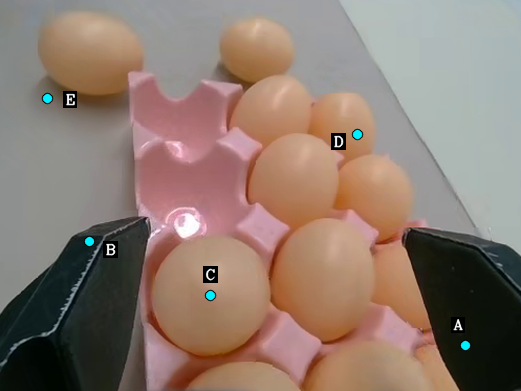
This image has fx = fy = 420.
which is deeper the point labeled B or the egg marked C The egg marked C.
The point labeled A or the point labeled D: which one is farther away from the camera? The point labeled D.
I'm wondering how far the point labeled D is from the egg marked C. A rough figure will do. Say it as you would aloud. Fourteen centimetres.
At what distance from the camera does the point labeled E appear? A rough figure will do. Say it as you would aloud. Twenty-one centimetres.
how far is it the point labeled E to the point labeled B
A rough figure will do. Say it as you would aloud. Sixteen centimetres.
